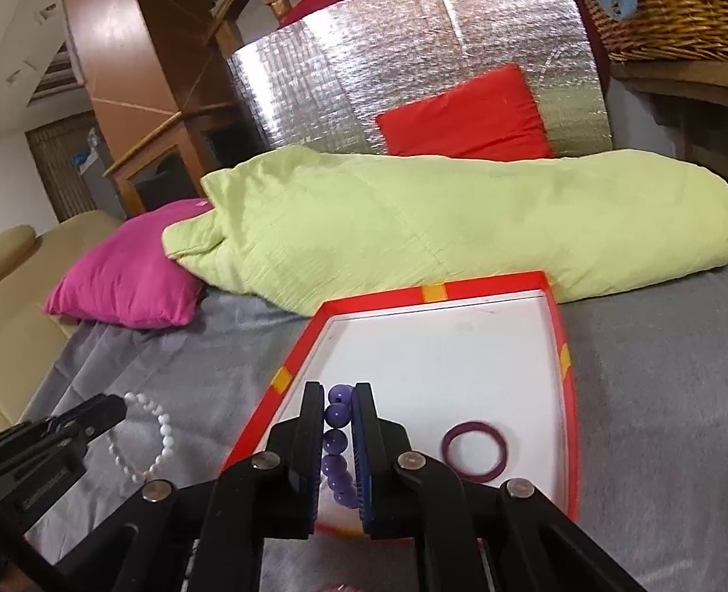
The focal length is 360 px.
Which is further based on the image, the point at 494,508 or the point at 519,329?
the point at 519,329

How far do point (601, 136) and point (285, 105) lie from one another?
87.3 cm

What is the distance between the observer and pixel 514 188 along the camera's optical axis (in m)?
0.355

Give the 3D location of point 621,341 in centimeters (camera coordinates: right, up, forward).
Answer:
(23.3, -3.9, 25.5)

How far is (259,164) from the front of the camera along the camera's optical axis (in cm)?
54.3

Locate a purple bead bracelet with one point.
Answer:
[335,444]

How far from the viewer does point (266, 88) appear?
2.928 feet

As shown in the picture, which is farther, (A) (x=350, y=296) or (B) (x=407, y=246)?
(A) (x=350, y=296)

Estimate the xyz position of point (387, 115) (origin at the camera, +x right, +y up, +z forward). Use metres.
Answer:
(0.070, 0.472, 0.844)

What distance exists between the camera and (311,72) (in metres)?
0.835

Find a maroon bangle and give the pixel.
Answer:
(474, 451)

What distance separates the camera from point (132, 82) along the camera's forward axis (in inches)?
29.47

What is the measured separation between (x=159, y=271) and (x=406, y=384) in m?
0.480

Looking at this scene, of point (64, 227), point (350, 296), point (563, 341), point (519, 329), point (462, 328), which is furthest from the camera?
point (64, 227)

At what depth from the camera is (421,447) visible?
0.242m

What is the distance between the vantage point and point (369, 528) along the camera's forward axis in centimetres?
6.9

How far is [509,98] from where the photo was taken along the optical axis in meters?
0.689

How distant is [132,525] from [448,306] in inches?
14.21

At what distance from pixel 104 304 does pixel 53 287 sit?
307mm
